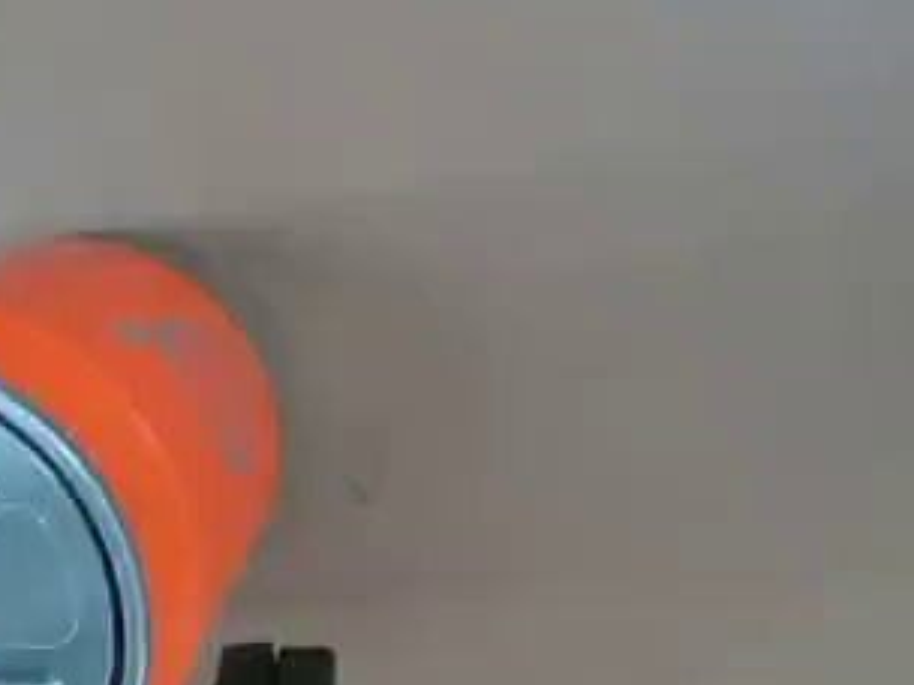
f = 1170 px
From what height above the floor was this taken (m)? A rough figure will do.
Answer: 0.51
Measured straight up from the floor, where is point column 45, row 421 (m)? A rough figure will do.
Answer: 0.20
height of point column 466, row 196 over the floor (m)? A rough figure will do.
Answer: 0.00
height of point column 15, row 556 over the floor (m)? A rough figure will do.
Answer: 0.21
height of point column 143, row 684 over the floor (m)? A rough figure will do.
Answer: 0.20
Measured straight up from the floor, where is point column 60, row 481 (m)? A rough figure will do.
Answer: 0.21
